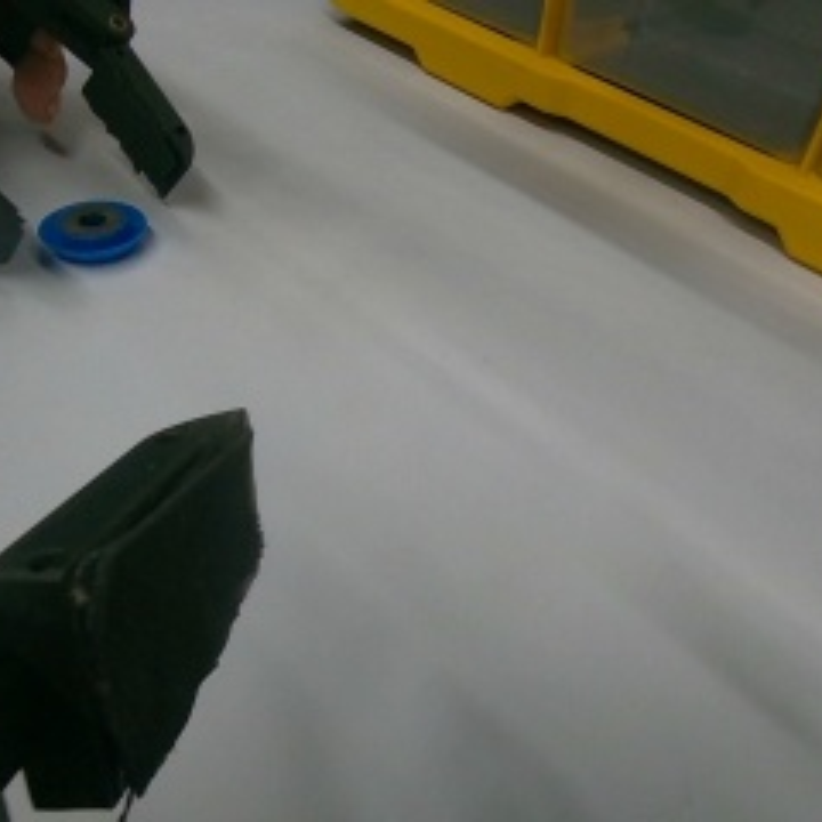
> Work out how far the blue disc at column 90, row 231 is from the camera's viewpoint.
21.7 cm
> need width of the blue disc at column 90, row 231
2.9 cm
